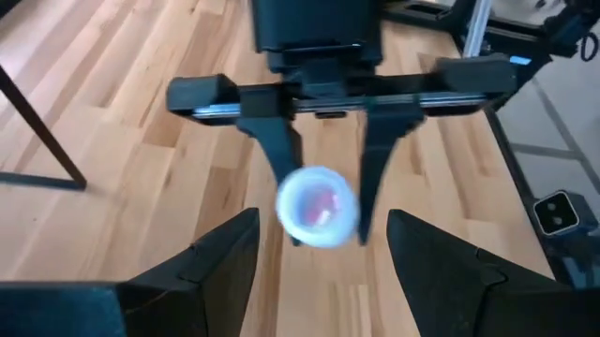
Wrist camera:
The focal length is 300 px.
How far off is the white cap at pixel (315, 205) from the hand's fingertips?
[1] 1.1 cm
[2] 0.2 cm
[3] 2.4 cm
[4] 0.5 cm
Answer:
3
